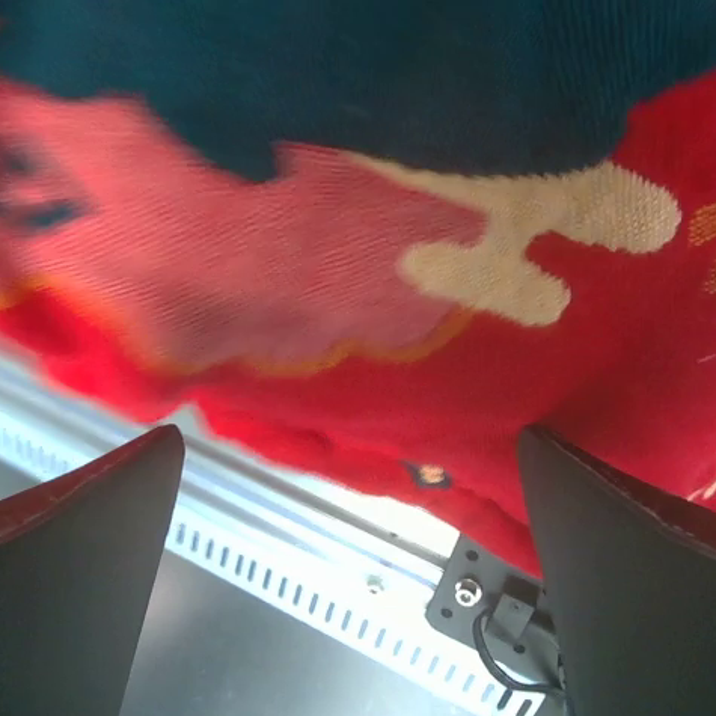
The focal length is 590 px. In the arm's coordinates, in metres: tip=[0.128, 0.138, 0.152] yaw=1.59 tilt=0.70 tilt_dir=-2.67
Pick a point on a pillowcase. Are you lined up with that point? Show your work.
Pillowcase: pixel (365, 302)
Spot straight below the gripper: (452, 335)
Gap right in the picture ≈ 0.012 m, after correcting for the viewing angle (in raw pixels, the point is left of the landing spot)
Gap up in the picture ≈ 0.038 m
Picture right, in the arm's axes = (cos(yaw), sin(yaw)) = (cos(1.59), sin(1.59)) = (-0.019, 1.000)
Picture up, in the arm's axes = (-sin(yaw), cos(yaw)) = (-1.000, -0.019)
Move = gap right · picture right + gap up · picture up = 0.012 · (-0.019, 1.000) + 0.038 · (-1.000, -0.019) = (-0.038, 0.011) m
Goal = tip + move = (0.128, 0.138) + (-0.038, 0.011) = (0.090, 0.149) m
Distance to move = √((-0.038)² + 0.011²) = 0.040 m
Lined up (within 0.02 m)? 0.040 ≥ 0.02, so no
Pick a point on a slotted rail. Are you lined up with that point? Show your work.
Slotted rail: pixel (305, 559)
Spot straight below the gripper: (452, 335)
Gap right in the picture ≈ -0.082 m
Gap up in the picture ≈ -0.139 m
Picture right, in the arm's axes = (cos(yaw), sin(yaw)) = (cos(1.59), sin(1.59)) = (-0.019, 1.000)
Picture up, in the arm's axes = (-sin(yaw), cos(yaw)) = (-1.000, -0.019)
Move = gap right · picture right + gap up · picture up = -0.082 · (-0.019, 1.000) + (-0.139) · (-1.000, -0.019) = (0.141, -0.079) m
Goal = tip + move = (0.128, 0.138) + (0.141, -0.079) = (0.269, 0.059) m
Distance to move = √(0.141² + (-0.079)²) = 0.162 m
Lined up (within 0.02 m)? 0.162 ≥ 0.02, so no
